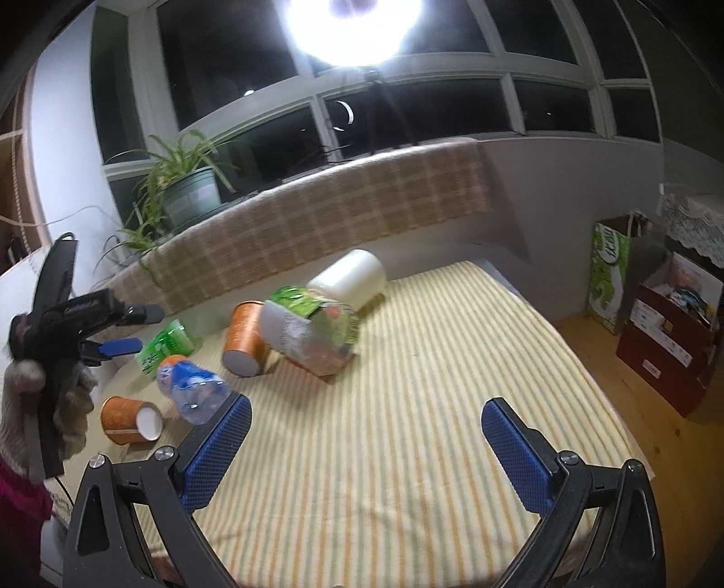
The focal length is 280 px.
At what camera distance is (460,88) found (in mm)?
897

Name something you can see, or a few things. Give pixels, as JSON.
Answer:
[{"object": "green bag", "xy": [609, 276]}]

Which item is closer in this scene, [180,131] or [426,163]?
[426,163]

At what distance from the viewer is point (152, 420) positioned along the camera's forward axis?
26.7cm

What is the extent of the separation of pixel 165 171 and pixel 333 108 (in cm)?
78.9

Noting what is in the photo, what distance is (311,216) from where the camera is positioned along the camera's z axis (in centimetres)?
41.0

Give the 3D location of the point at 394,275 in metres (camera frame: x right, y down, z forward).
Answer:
(0.052, -0.066, 0.475)

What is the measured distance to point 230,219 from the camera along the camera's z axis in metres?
0.394

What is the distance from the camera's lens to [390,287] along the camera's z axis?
0.429 meters

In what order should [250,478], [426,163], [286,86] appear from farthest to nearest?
[286,86] > [426,163] > [250,478]

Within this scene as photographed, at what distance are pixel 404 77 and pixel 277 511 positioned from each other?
1.366 metres

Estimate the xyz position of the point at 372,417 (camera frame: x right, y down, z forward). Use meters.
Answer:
(0.007, 0.093, 0.238)

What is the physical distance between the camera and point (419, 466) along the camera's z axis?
18.5 centimetres

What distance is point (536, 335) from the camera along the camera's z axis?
253 millimetres

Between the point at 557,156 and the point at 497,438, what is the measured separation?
54.7 centimetres

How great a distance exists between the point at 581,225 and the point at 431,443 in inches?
22.57

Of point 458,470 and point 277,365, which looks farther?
point 277,365

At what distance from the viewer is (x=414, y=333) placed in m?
0.322
